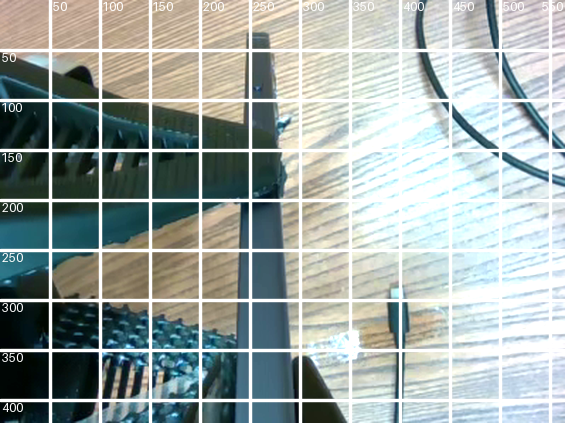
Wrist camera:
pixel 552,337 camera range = 10 inches
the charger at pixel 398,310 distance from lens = 11 inches
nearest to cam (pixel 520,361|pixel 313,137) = Pixel 520,361
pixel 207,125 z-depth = 4 inches
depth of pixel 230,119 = 13 inches
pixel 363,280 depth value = 12 inches
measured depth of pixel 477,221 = 11 inches
